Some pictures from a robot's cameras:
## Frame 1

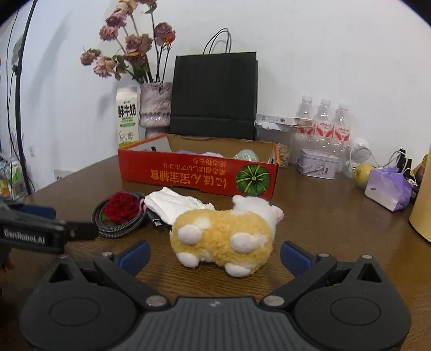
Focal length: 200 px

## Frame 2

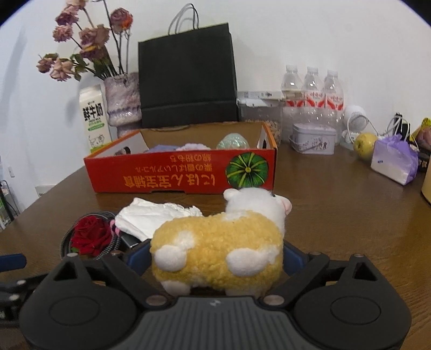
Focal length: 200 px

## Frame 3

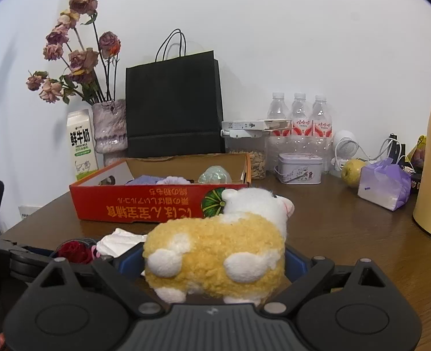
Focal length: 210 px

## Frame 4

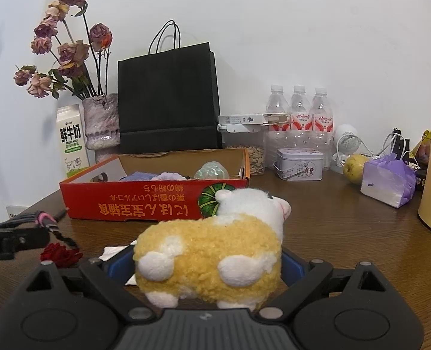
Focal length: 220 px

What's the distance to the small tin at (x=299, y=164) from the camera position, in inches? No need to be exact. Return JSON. {"value_in": 19}
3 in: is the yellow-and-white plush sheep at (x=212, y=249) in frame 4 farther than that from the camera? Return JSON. {"value": true}
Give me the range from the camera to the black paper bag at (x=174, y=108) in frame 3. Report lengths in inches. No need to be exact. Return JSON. {"value_in": 20}
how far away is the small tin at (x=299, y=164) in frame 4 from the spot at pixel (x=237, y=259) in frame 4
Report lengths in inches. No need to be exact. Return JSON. {"value_in": 17}
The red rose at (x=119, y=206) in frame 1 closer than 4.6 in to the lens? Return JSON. {"value": false}
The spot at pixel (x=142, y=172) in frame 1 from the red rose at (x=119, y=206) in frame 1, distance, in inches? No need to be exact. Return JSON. {"value_in": 6}
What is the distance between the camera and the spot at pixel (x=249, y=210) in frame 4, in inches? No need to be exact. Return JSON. {"value_in": 6}
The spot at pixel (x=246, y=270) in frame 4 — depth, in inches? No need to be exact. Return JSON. {"value_in": 4}
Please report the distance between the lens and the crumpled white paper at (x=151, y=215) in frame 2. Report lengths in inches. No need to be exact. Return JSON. {"value_in": 8}
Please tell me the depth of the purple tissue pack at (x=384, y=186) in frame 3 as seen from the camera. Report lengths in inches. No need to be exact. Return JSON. {"value_in": 13}
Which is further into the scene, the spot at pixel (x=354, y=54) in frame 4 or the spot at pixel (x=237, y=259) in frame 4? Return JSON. {"value": "spot at pixel (x=354, y=54) in frame 4"}
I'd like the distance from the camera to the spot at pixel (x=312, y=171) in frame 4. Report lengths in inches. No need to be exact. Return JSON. {"value_in": 19}
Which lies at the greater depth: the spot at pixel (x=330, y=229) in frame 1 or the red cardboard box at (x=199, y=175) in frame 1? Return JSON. {"value": "red cardboard box at (x=199, y=175) in frame 1"}
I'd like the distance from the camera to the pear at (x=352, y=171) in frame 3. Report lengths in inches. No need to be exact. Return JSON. {"value_in": 16}
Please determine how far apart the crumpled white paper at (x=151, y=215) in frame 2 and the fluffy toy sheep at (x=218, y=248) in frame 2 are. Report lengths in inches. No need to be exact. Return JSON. {"value_in": 5}
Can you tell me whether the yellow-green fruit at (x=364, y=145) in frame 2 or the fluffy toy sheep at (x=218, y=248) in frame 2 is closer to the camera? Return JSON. {"value": "fluffy toy sheep"}
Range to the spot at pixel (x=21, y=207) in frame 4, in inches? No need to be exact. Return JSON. {"value_in": 32}
